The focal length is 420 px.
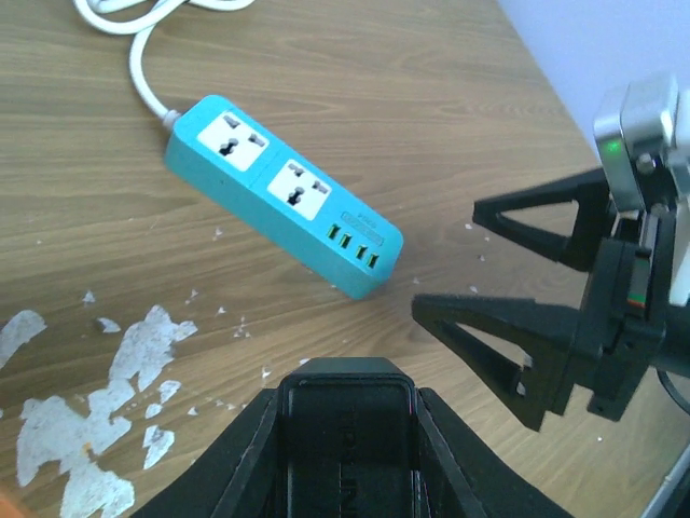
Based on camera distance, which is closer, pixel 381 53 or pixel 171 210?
pixel 171 210

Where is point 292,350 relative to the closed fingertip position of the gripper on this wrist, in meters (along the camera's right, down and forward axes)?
(-0.031, 0.017, 0.156)

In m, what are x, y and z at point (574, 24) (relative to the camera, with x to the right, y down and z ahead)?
(0.348, -0.361, 0.632)

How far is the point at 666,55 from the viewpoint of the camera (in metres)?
0.55

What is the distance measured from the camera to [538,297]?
0.39 metres

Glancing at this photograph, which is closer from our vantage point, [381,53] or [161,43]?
[161,43]

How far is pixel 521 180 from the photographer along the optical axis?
18.39 inches

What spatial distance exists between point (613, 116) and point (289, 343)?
19.3 cm

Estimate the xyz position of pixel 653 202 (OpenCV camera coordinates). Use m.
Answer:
(0.114, -0.023, 0.154)

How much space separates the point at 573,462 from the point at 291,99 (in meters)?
0.36

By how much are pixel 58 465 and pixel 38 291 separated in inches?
3.14

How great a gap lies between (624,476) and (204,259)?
1.231 ft

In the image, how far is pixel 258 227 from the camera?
0.887ft

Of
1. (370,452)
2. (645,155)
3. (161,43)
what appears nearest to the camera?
(370,452)

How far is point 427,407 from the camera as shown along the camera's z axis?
78mm

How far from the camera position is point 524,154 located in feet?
1.63

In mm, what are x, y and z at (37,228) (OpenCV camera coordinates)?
(-155, -18, 212)

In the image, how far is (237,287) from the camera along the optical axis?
0.25 meters

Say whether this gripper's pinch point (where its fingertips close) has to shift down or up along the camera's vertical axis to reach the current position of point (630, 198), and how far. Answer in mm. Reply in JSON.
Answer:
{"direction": "up", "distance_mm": 59}

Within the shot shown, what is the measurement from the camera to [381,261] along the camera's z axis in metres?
0.27

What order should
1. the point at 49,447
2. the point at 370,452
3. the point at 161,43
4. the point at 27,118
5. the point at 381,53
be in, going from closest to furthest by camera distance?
1. the point at 370,452
2. the point at 49,447
3. the point at 27,118
4. the point at 161,43
5. the point at 381,53

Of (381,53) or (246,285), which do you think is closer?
(246,285)

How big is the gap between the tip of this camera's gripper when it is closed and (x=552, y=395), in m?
0.12

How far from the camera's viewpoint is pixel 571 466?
32.2 centimetres

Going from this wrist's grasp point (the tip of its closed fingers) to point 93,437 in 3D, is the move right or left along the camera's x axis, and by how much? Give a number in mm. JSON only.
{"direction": "left", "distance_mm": 113}

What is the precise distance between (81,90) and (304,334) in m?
0.20

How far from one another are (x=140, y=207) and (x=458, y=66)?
1.395 feet
